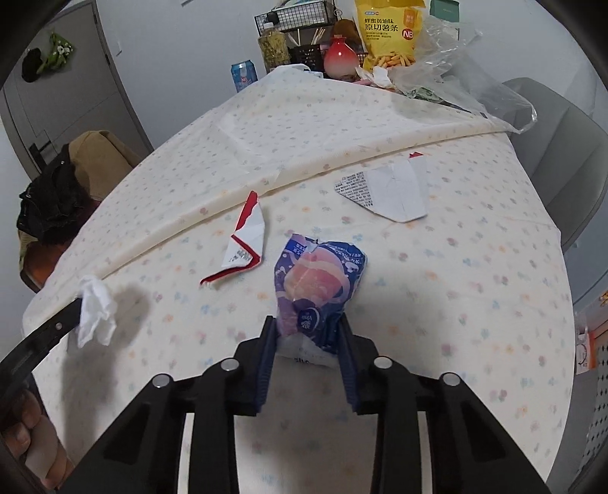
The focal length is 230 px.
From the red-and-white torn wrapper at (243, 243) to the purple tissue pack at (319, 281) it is 83 mm.
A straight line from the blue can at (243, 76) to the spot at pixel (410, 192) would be 579 mm long.
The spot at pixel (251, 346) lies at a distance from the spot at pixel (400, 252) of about 122 mm.
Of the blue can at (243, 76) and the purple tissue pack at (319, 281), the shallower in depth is the purple tissue pack.
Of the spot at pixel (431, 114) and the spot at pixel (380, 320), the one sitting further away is the spot at pixel (431, 114).
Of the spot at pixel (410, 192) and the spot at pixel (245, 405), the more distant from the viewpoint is the spot at pixel (410, 192).
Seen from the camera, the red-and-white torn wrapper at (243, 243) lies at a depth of 178 mm.
